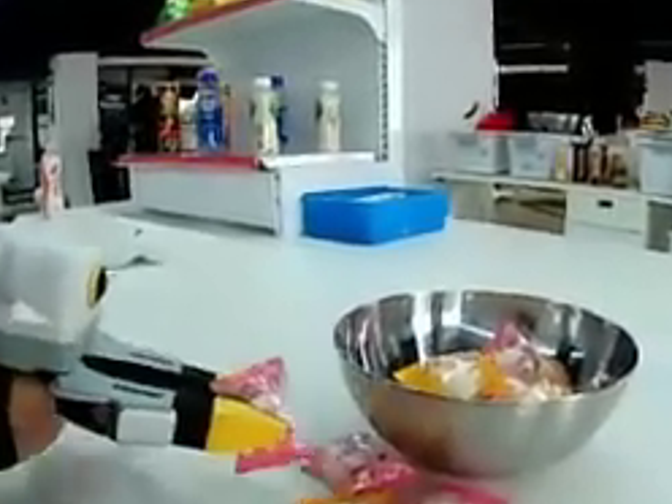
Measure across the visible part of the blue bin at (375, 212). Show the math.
Physical span ≈ 32.3 cm
Edge pixels: (302, 215), (448, 215)
Span in the image = 448 − 302 = 146 px
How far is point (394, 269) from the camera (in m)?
0.913
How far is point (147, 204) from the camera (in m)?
1.621
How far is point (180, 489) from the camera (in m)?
0.344
